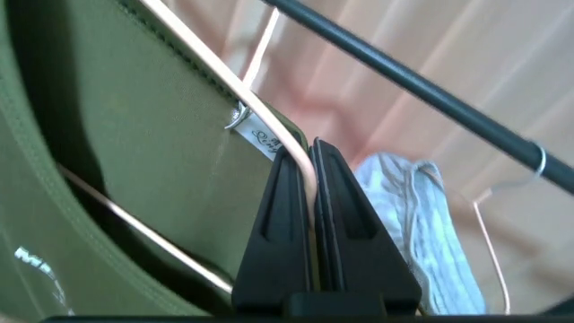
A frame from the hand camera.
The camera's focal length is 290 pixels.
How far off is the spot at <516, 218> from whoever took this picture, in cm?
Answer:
51.1
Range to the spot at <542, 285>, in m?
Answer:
0.570
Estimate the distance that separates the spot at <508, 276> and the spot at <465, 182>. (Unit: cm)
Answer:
25.8
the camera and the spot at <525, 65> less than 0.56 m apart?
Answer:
Yes.
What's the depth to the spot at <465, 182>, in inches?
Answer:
19.7
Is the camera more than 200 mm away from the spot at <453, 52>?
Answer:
Yes.
